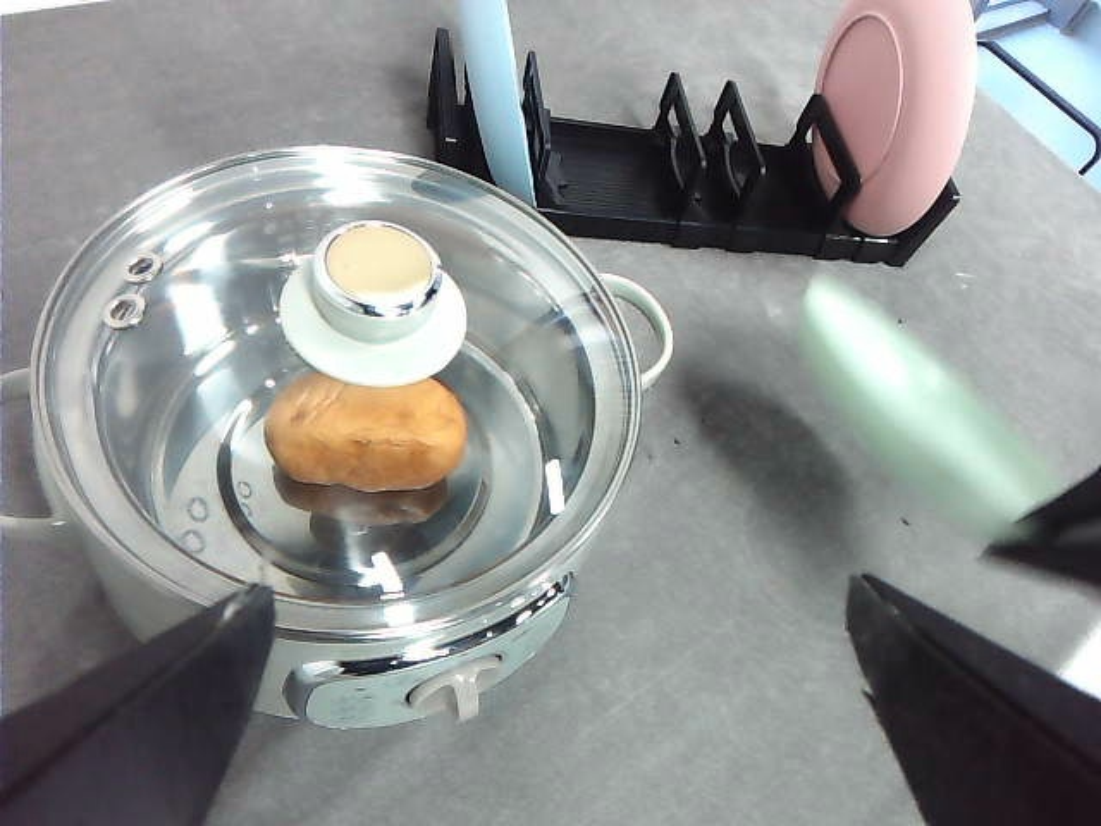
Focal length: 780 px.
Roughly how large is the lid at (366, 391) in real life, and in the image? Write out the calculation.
True span ≈ 24.0 cm
Opposite edges: (37, 376), (637, 404)
Span in the image = √((637 − 37)² + (404 − 376)²) = 601 px
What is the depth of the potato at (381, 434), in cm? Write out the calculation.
True span ≈ 9.2 cm
Opposite edges: (265, 428), (464, 439)
Span in the image = √((464 − 265)² + (439 − 428)²) = 199 px
Distance from the camera = focal length × true span / span in the image = 780 × 9.2 / 199 = 36.1 cm
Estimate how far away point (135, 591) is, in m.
0.286
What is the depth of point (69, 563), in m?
0.392
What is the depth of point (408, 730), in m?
0.388
